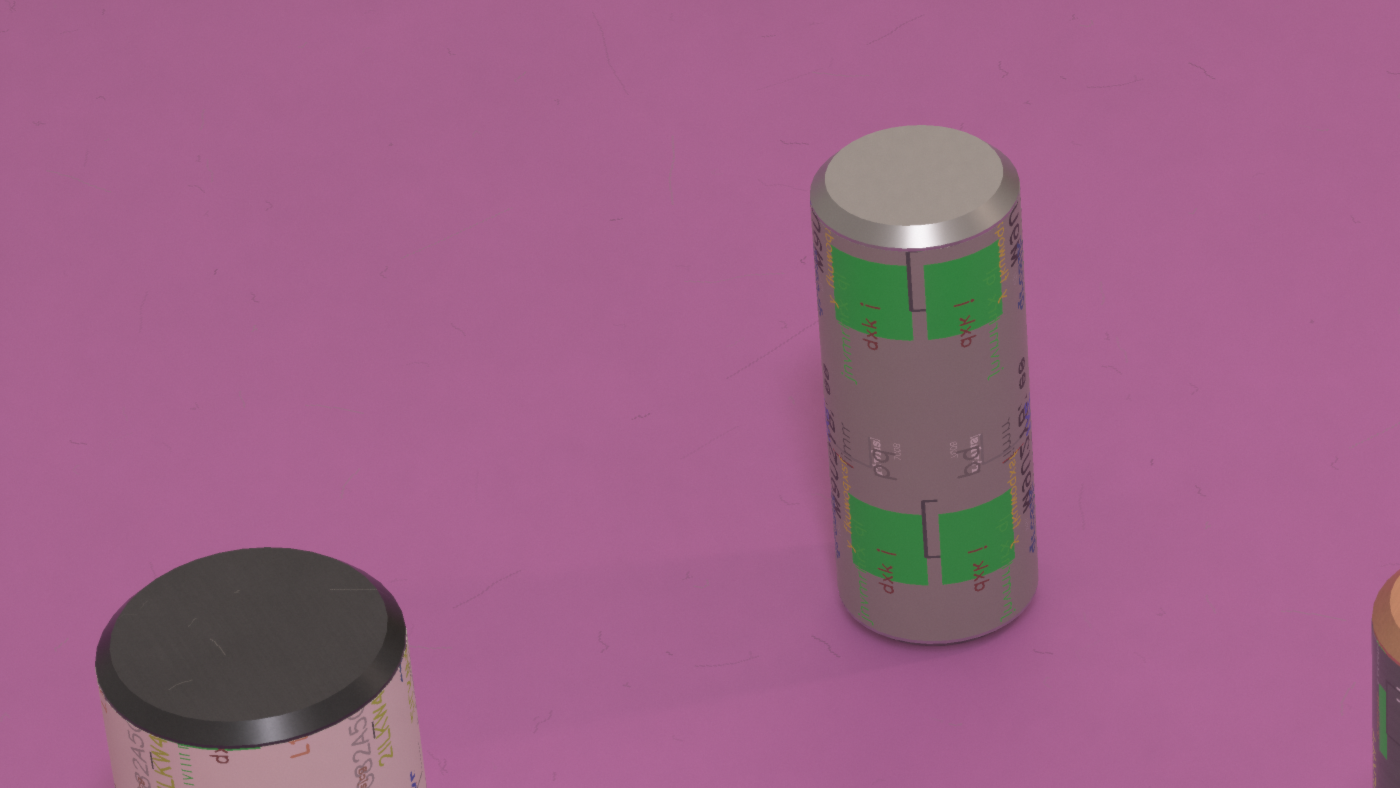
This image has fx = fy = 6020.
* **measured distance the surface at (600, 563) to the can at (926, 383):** 0.13 m
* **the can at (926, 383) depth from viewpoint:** 1.52 m
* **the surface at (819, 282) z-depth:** 1.53 m
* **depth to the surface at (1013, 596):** 1.57 m
